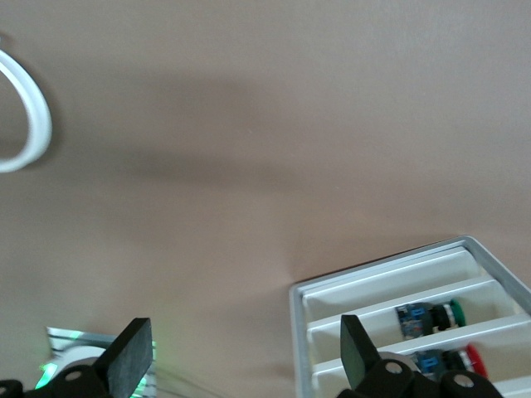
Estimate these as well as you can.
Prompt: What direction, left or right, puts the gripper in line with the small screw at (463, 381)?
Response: right

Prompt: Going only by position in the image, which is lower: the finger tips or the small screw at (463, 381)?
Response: the small screw at (463, 381)

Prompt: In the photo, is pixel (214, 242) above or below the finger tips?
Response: above

